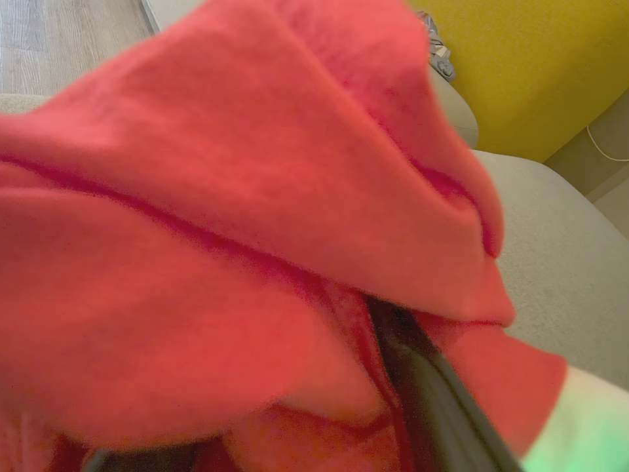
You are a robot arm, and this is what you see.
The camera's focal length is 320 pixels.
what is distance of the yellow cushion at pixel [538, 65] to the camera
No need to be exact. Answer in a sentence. In this image, the depth of the yellow cushion at pixel [538, 65] is roughly 27 inches.
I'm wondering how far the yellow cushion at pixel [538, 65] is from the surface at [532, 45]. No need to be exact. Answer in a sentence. The yellow cushion at pixel [538, 65] lies at a distance from the surface at [532, 45] of about 2 inches.
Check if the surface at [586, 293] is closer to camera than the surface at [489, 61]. yes
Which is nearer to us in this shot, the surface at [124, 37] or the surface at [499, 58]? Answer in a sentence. Depth-wise, of the surface at [124, 37] and the surface at [499, 58], the nearer is the surface at [499, 58].
